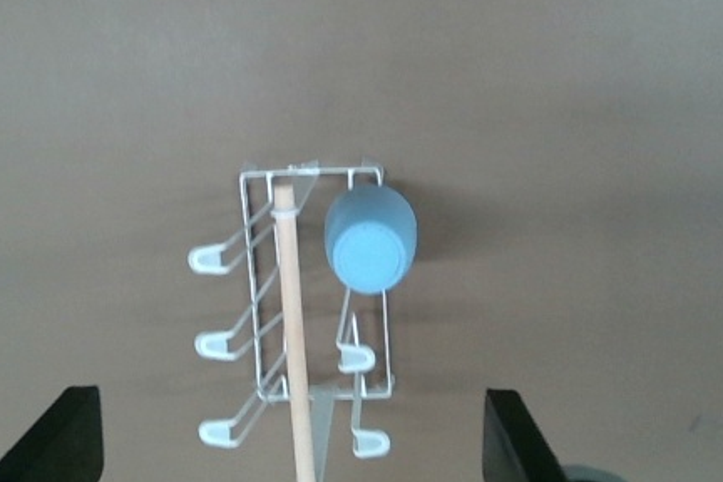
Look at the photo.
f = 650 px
**Question:** what move, relative to the hand itself, reaches the light blue cup
**Answer:** right by 3.6cm, up by 0.7cm, forward by 29.4cm

